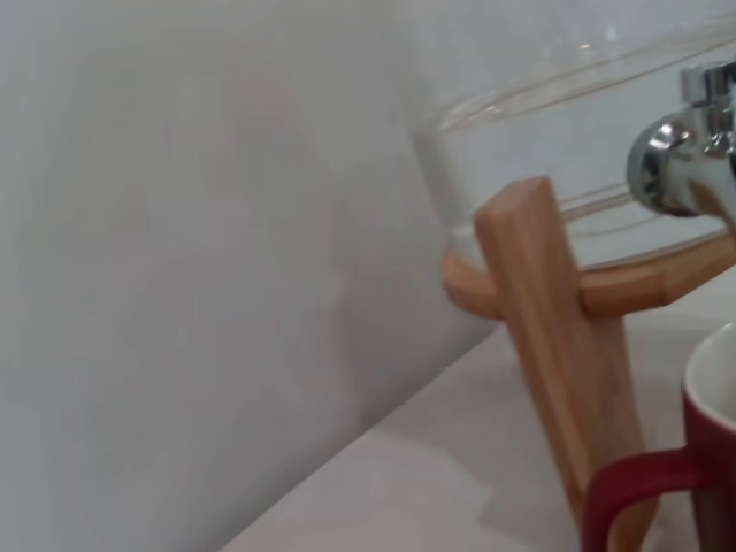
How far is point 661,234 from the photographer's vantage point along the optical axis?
0.774 feet

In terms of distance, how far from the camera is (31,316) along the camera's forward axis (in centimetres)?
29.8

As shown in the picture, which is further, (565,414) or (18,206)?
(18,206)

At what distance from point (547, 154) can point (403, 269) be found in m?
0.199

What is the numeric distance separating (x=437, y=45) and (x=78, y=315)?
22.3 cm

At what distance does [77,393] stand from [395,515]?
0.499 ft

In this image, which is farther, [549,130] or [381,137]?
[381,137]

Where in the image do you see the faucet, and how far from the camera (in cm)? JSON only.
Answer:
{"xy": [679, 156], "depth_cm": 20.6}

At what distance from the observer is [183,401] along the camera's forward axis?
1.125 ft

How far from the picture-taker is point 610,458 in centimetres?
24.2

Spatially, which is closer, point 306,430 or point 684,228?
point 684,228

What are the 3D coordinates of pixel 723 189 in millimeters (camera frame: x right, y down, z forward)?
(97, -24, 188)

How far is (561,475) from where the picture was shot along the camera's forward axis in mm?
240

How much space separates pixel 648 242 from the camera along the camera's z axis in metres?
0.238

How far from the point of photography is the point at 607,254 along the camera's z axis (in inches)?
9.56

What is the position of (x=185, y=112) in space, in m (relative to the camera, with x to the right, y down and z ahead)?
(-0.084, -0.080, 0.338)

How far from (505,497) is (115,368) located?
184 millimetres

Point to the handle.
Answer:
(633,490)

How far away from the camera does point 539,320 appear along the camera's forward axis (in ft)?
0.718
